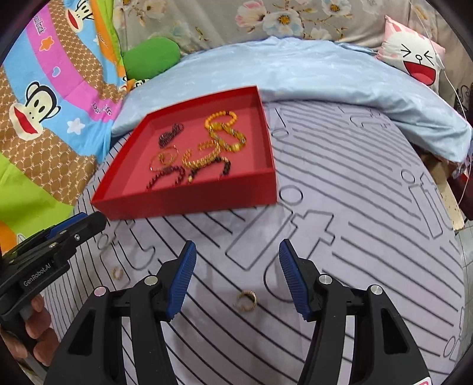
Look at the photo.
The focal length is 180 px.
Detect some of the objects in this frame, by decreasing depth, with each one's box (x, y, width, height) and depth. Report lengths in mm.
1. green pillow: [123, 37, 57, 43]; 679 mm
2. dark bead bracelet: [158, 123, 26, 26]; 320 mm
3. gold bracelet: [204, 110, 33, 21]; 296 mm
4. gold bracelet: [149, 145, 30, 27]; 296 mm
5. red box: [91, 86, 186, 134]; 259 mm
6. dark bead bracelet: [146, 166, 40, 24]; 258 mm
7. gold bracelet: [208, 123, 38, 29]; 254 mm
8. gold bracelet: [182, 140, 39, 29]; 244 mm
9. dark bead bracelet: [188, 156, 43, 27]; 227 mm
10. gold ring: [111, 267, 13, 13]; 178 mm
11. gold ring: [234, 290, 24, 22]; 143 mm

